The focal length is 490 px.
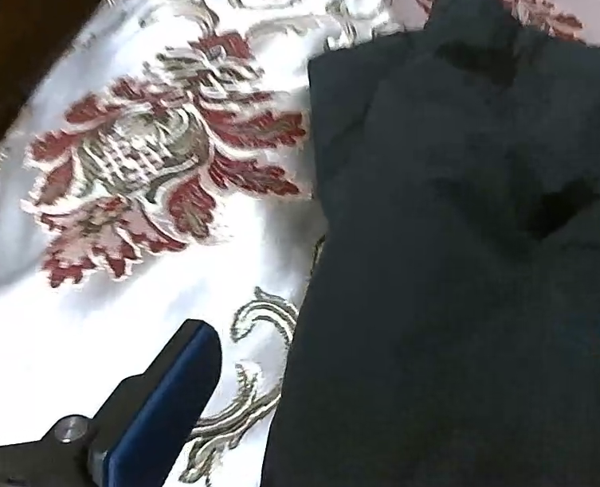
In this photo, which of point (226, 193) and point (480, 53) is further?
point (226, 193)

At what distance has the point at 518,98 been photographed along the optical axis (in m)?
0.159

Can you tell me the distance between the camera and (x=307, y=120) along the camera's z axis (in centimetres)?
25.0

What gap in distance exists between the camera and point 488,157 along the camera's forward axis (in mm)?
142

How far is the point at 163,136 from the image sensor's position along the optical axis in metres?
0.235

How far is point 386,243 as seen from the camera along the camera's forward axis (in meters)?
0.135

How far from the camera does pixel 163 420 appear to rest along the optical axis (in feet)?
0.299

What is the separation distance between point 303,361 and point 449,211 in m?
0.059

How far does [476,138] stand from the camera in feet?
0.476

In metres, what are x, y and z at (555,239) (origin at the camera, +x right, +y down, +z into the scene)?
(0.082, 0.000, 0.143)

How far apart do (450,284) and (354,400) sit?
0.041 m

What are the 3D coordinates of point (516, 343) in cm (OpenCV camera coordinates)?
(5.9, 3.0, 12.7)

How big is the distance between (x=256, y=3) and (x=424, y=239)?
0.876ft

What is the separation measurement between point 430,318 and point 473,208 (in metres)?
0.036

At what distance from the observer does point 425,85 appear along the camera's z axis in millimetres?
163

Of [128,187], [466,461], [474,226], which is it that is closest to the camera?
[466,461]

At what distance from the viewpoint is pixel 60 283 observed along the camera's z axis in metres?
0.186

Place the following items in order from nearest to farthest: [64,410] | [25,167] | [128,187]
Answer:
[64,410]
[128,187]
[25,167]

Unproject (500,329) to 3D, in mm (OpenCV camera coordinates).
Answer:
(55, 25, 127)

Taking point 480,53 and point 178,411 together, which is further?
point 480,53

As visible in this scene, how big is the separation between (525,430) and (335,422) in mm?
51

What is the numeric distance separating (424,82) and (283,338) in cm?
10.7

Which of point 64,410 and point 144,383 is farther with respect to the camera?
point 64,410
